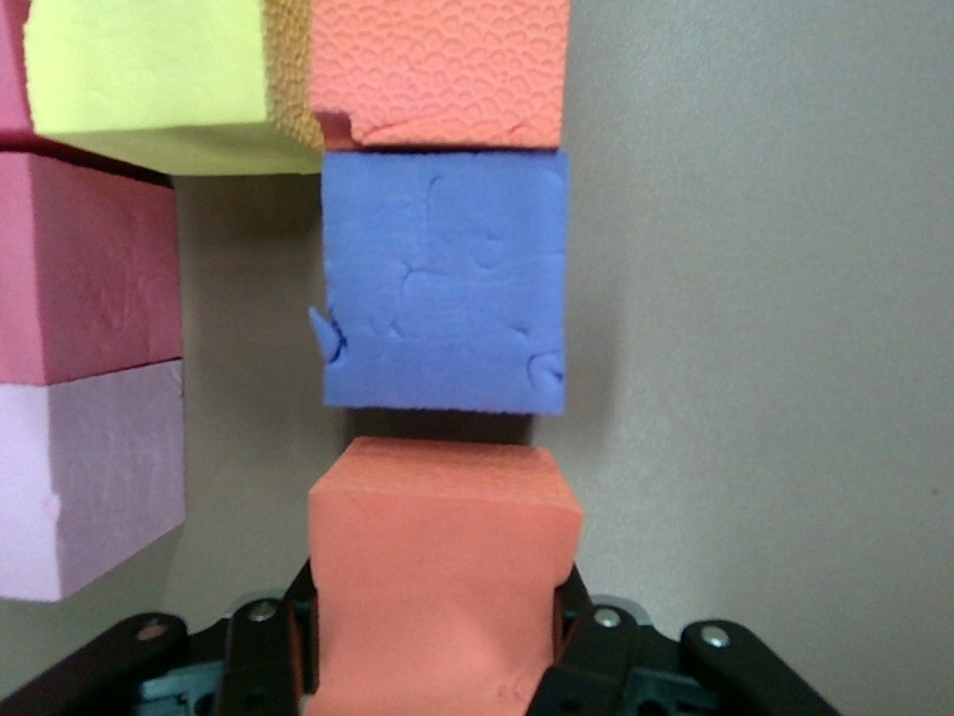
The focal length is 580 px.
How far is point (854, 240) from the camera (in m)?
0.181
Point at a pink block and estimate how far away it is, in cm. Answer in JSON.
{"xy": [82, 484], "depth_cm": 16.4}
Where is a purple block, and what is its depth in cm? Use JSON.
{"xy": [444, 285], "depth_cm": 13.7}
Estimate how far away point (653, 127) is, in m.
0.182
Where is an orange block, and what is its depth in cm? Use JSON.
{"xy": [440, 573], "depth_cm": 12.5}
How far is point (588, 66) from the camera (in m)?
0.181
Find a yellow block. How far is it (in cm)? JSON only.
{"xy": [151, 76], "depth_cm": 13.6}
